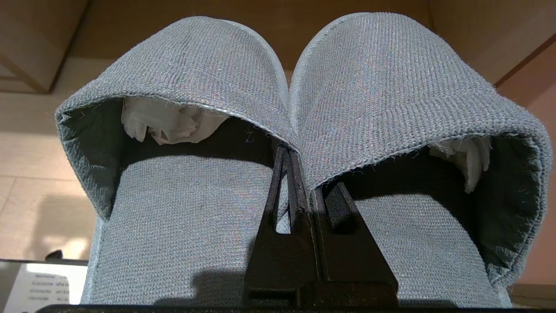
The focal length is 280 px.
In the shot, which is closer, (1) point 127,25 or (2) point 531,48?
(2) point 531,48

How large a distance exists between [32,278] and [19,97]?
2.089 feet

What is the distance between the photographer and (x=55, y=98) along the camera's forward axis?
776 mm

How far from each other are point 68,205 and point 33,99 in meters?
0.347

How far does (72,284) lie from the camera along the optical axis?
1.314 feet

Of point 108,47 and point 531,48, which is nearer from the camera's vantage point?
point 531,48

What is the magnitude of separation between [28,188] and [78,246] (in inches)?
8.31

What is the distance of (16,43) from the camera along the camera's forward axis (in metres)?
0.687

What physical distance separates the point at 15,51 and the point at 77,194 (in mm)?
386

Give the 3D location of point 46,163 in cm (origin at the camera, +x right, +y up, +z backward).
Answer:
(-59.5, -0.8, -71.3)

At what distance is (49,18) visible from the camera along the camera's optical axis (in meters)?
0.777

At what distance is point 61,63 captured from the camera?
0.819 metres

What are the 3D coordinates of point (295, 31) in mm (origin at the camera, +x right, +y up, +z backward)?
(50, 378, -820)

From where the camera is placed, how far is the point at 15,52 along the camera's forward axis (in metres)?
0.685

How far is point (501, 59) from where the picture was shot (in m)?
0.633

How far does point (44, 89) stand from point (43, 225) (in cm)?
37.9

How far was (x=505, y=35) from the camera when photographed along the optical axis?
618 millimetres

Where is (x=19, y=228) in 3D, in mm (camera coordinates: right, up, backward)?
(-613, -162, -660)

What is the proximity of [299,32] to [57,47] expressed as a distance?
707mm

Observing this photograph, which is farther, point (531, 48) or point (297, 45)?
point (297, 45)

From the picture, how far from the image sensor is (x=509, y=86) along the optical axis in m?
0.628
